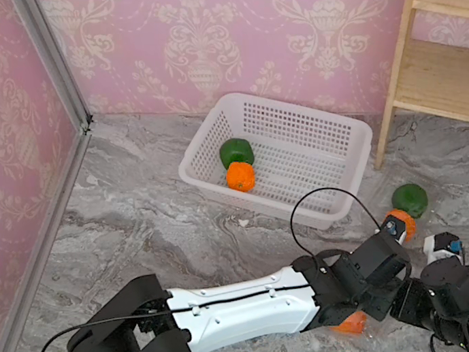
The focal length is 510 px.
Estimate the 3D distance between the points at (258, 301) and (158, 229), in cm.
55.2
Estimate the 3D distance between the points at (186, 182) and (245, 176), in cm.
12.6
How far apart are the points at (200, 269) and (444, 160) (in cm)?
59.0
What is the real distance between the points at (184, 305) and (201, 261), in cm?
50.5
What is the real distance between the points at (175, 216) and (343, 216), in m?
0.360
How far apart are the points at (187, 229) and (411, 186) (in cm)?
46.6
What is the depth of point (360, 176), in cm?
98.9
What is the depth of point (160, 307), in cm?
48.5
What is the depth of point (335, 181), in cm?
109.7
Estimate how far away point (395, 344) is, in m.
0.884
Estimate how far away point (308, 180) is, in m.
1.105
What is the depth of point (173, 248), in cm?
100.7
